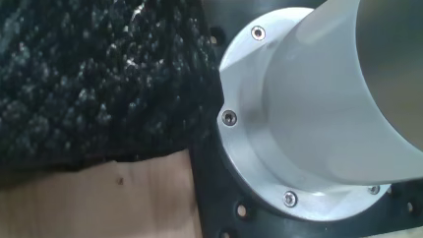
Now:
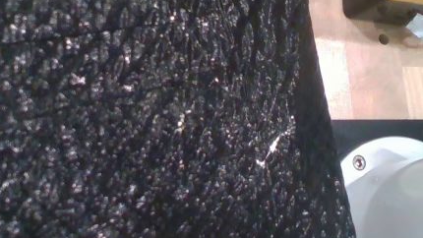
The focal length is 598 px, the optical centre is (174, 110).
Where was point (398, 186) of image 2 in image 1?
[293, 46]
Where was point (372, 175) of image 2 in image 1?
[270, 42]
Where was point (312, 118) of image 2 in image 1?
out of view
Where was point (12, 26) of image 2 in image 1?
out of view
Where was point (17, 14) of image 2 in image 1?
out of view
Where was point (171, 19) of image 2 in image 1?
out of view
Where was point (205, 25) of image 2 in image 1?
out of view
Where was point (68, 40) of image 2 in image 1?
out of view
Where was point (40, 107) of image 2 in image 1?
out of view
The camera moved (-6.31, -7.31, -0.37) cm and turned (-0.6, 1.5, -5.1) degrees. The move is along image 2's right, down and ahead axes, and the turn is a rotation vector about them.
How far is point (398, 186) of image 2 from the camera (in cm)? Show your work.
Match in image 1: (293, 46)
Lens distortion: small
With the camera's turn undone = (293, 46) rotated by (0.6, -1.5, 5.1) degrees = (282, 50)
Parallax in y = 50 - 186 = -136 px
Pixels from centre = 50 - 110 = -60 px
Depth = (focal length * move down - pixels from centre * move ahead) / parallax = (598 * (-7.31) - (-60) * (-0.37)) / (-136) = (-4371.38 - 22.2) / (-136) = -4393.58 / (-136) = 32.3 cm
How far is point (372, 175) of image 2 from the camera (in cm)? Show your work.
Match in image 1: (270, 42)
Lens distortion: small
With the camera's turn undone = (270, 42) rotated by (0.6, -1.5, 5.1) degrees = (260, 44)
Parallax in y = 44 - 175 = -131 px
Pixels from centre = 44 - 110 = -66 px
Depth = (focal length * move down - pixels from centre * move ahead) / parallax = (598 * (-7.31) - (-66) * (-0.37)) / (-131) = (-4371.38 - 24.42) / (-131) = -4395.8 / (-131) = 33.6 cm
